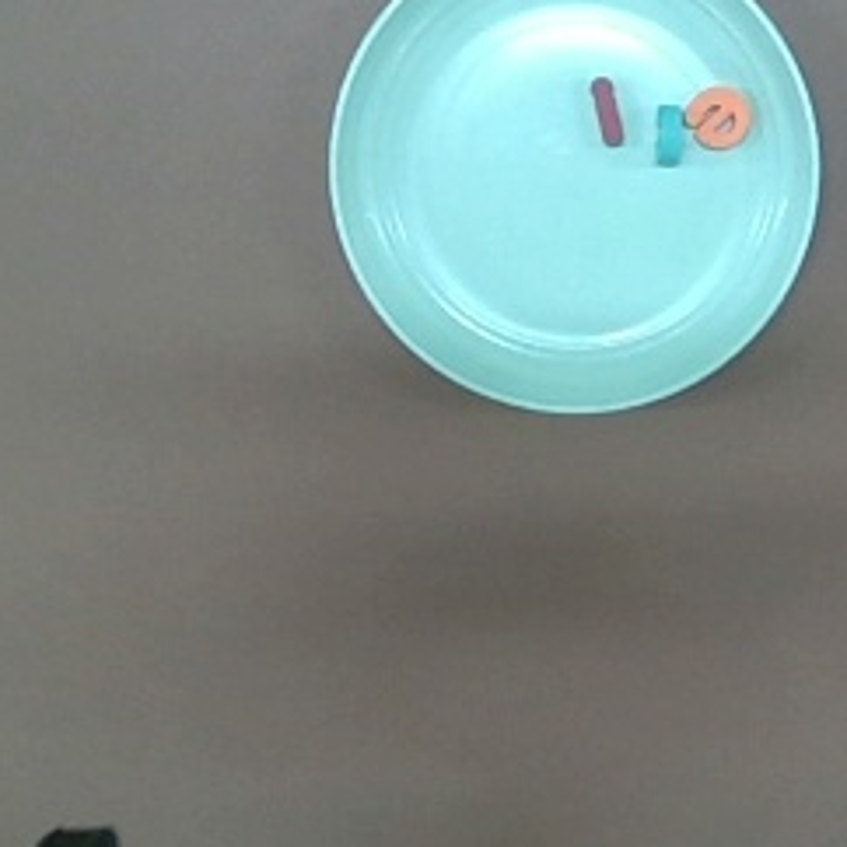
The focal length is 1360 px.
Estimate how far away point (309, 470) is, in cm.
59.7
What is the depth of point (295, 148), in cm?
56.8
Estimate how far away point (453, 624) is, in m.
0.61
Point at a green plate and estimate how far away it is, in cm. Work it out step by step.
Position in the image: (568, 274)
Edge pixels: (330, 168), (817, 168)
Span in the image = 817 - 330 = 487 px
Actual span ~ 19.7 cm
Distance from the camera = focal length * actual span / span in the image = 1360 * 19.7 / 487 = 55.0 cm
